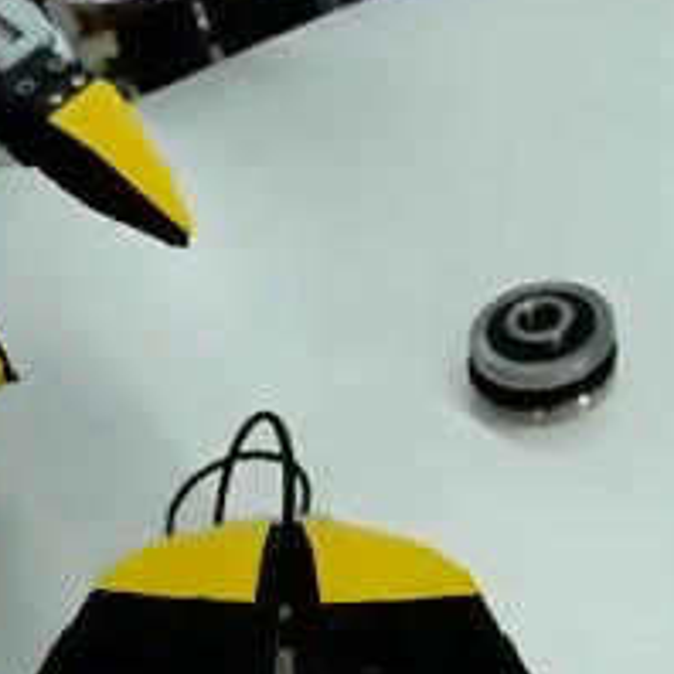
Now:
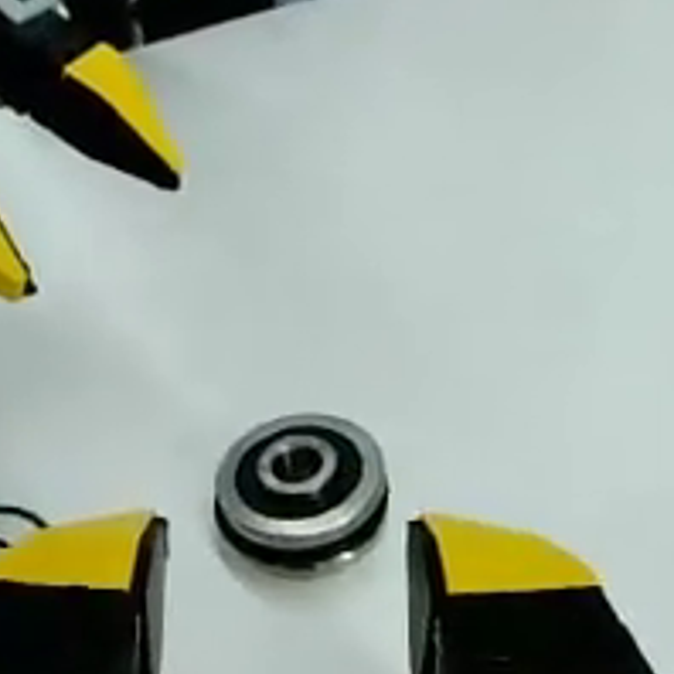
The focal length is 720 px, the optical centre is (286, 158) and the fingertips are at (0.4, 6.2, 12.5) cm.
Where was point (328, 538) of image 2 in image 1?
[569, 379]
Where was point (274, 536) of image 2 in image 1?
[521, 378]
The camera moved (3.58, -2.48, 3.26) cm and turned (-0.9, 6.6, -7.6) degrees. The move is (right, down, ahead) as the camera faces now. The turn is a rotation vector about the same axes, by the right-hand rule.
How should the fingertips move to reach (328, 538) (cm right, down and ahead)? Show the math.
In image 1: (569, 379)
Lens distortion: too large to triangulate
Depth by eye ~ 14.8 cm
Right of the camera ~ 1.0 cm
Down from the camera ~ 8.7 cm
Offset = (right, down, depth) - fingertips = (1.0, 8.7, 14.8) - (0.4, 6.2, 12.5) = (0.6, 2.5, 2.3) cm
Would closing now pinch that exact spot? no
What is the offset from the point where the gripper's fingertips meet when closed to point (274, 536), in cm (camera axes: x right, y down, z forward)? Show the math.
In image 1: (521, 378)
Lens distortion: too large to triangulate
Depth by eye ~ 14.8 cm
Right of the camera ~ -0.3 cm
Down from the camera ~ 8.6 cm
Offset = (right, down, depth) - fingertips = (-0.3, 8.6, 14.8) - (0.4, 6.2, 12.5) = (-0.7, 2.4, 2.3) cm
Would closing now pinch that exact spot? no
